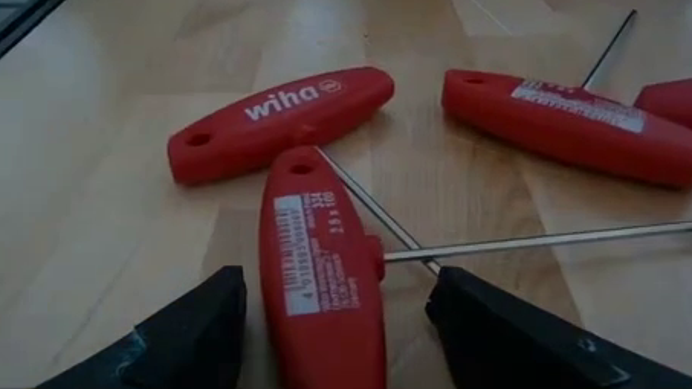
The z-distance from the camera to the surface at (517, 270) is 12.2 cm.
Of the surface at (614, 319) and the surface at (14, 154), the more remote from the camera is the surface at (14, 154).
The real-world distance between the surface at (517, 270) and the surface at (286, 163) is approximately 6.2 cm.
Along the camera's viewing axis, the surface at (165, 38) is 21.7 cm out.
